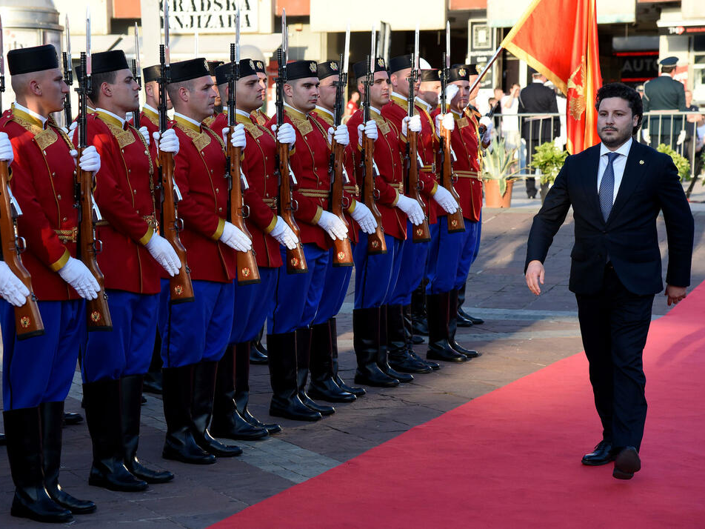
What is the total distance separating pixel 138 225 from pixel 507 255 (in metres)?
7.72

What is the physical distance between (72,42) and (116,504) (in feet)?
65.7

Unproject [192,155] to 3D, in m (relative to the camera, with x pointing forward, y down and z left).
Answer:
(5.00, -0.47, 0.69)

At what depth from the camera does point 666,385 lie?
21.1ft

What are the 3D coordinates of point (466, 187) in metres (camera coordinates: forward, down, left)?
(7.73, -0.52, -0.76)

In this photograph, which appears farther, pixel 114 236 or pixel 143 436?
pixel 143 436

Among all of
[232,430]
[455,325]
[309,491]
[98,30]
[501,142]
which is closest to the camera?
[309,491]

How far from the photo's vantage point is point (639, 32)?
23.9 m

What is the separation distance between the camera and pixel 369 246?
254 inches

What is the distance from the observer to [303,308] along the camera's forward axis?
229 inches

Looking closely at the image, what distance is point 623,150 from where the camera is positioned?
4870 mm

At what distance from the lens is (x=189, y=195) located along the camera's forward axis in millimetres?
5008

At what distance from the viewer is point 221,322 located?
5.08 metres

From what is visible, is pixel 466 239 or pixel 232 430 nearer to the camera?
pixel 232 430

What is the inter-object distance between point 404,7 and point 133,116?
16031 millimetres

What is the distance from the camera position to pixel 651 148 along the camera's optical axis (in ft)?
16.2

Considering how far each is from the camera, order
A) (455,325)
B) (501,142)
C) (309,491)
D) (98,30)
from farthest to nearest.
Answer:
(98,30) > (501,142) > (455,325) > (309,491)

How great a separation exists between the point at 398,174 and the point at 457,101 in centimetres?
127

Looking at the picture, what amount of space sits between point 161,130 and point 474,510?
6.66ft

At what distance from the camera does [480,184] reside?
25.9 ft

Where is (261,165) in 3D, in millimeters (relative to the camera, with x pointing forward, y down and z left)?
(5434, -463, 429)

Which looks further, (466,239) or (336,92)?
(466,239)

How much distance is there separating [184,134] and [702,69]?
18.1 m
